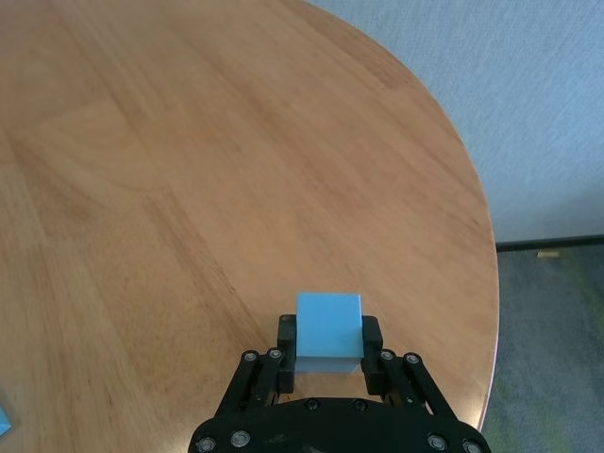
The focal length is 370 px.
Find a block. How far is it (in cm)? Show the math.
Location: (330, 316)
Edge pixels: (329, 372), (330, 294)
Apparent size = √((330 − 329)² + (372 − 294)²) = 78 px
Actual size ≈ 3.6 cm
Depth = focal length × actual size ÷ apparent size = 370 × 3.6 ÷ 78 = 17.1 cm
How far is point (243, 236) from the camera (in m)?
0.226
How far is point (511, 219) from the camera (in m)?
0.966
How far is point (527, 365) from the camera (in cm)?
90.9
